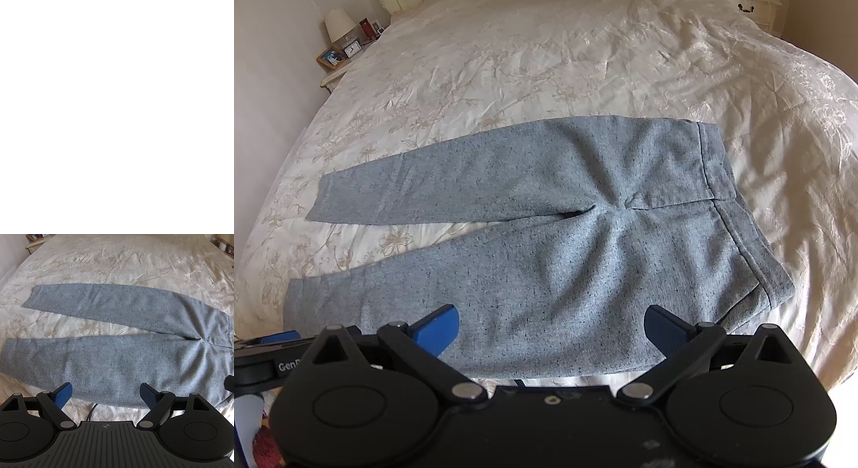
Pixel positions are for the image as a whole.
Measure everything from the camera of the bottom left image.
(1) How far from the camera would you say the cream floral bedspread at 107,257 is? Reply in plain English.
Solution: Roughly 58.3 cm.
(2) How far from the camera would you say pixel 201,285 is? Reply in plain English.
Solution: It's roughly 49.3 cm from the lens.
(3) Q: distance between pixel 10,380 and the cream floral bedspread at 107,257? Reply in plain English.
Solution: Roughly 71.0 cm.
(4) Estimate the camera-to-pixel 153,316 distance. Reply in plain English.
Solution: About 40.0 cm.
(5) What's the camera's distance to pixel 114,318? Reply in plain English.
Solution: Estimated at 40.4 cm.
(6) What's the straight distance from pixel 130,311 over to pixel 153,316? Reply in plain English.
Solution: Looks like 7.4 cm.
